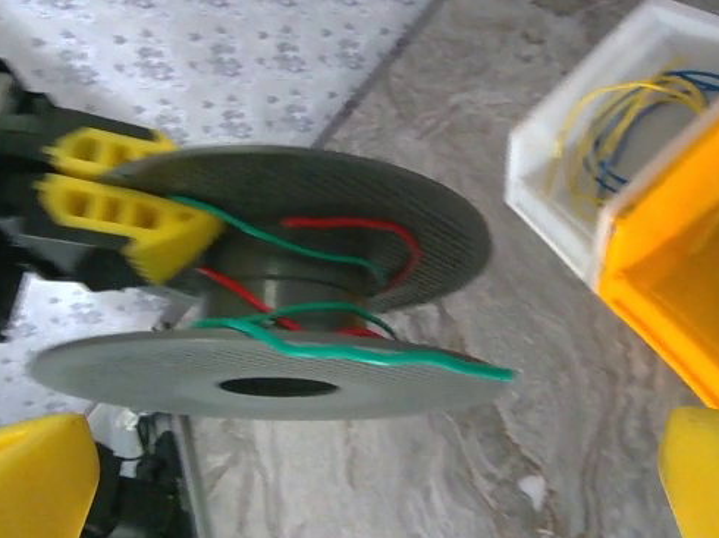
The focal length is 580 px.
Q: To spot the white bin at x=666, y=31 near the end of an edge-to-edge sweep of the photo, should the sweep begin at the right or left edge?
A: Left
Q: If the camera panned left, would the white bin at x=666, y=31's distance from the centre of the view grow?
A: Yes
